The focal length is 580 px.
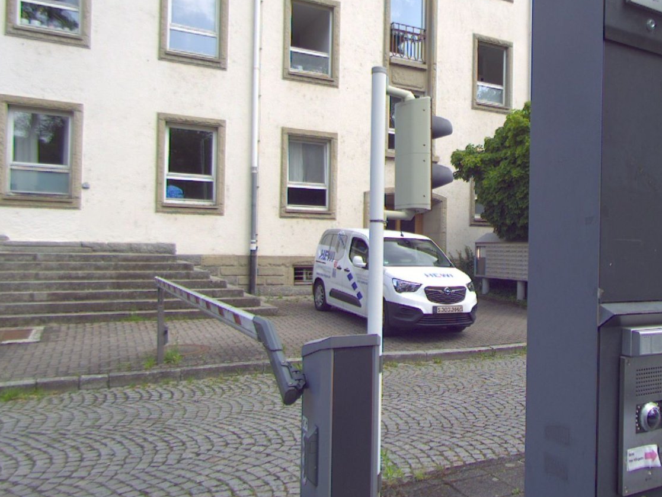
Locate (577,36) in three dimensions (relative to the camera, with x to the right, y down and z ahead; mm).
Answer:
(531, -442, 1192)

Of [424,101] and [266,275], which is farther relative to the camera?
[266,275]

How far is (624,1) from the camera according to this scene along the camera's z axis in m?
1.10

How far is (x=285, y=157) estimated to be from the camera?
15.9 meters

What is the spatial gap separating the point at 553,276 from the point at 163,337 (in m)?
8.61

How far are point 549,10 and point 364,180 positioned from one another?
5.75 feet

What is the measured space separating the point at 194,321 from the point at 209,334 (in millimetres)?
1179

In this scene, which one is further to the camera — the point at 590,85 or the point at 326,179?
the point at 326,179

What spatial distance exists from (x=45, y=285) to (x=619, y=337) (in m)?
10.6

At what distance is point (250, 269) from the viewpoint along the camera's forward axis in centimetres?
1522

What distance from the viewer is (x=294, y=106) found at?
1567 centimetres

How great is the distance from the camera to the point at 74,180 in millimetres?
13999

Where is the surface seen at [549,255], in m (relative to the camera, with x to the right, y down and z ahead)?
(5.21, 0.17, 13.35)

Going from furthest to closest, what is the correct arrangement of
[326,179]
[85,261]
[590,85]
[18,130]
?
[326,179] → [18,130] → [85,261] → [590,85]

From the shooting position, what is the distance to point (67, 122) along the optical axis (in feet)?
46.2

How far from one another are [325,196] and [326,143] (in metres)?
1.39

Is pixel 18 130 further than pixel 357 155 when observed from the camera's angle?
Yes

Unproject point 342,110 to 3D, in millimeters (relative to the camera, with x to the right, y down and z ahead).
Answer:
(346, -3631, 16138)

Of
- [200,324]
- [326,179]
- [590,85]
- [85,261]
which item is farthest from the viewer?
[326,179]

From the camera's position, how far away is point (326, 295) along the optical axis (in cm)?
1219

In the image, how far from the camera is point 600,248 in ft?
53.9

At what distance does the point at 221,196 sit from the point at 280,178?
153 centimetres

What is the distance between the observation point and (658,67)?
1.19m
